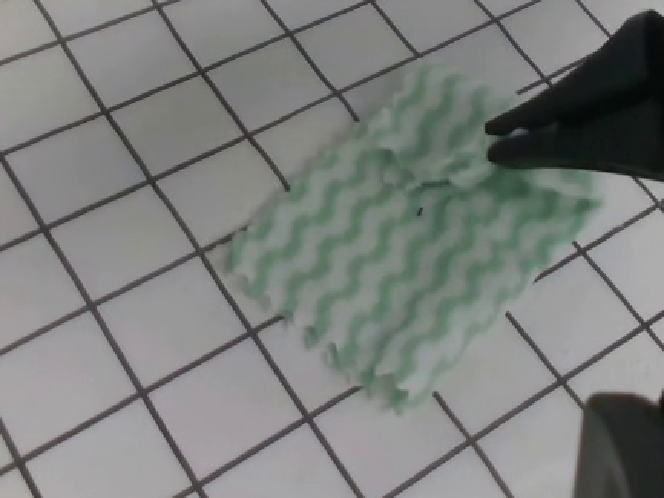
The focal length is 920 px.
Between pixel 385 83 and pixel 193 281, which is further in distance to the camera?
pixel 385 83

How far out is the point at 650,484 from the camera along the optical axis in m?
0.088

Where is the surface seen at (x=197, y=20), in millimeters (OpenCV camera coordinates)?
(-63, -107, 429)

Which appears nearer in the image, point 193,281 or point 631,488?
point 631,488

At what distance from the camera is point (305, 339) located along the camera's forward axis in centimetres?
36.3

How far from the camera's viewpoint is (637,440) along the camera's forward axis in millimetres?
97

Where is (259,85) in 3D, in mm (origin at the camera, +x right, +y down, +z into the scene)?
(-33, -75, 418)

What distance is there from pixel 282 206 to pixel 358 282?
46 millimetres

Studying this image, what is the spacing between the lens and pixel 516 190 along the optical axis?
40.8 centimetres

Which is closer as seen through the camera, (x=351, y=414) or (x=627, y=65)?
(x=627, y=65)

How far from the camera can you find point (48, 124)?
1.278 ft

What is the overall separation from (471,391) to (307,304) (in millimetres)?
72

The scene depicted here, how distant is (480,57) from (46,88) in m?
0.203

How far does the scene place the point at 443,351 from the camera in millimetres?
369

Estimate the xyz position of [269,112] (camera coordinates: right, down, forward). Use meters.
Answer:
(-0.028, -0.061, 0.412)

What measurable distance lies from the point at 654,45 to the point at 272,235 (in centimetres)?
16.8

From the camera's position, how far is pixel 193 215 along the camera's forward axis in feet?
1.249

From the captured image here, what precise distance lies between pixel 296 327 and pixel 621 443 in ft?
0.888

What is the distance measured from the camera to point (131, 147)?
1.277 feet

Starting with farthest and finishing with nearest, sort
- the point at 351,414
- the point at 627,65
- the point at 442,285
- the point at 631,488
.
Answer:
the point at 442,285
the point at 351,414
the point at 627,65
the point at 631,488

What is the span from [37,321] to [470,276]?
0.173m

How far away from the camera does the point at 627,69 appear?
0.275 meters

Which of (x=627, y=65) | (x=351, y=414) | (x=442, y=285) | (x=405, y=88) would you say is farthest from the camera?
(x=405, y=88)
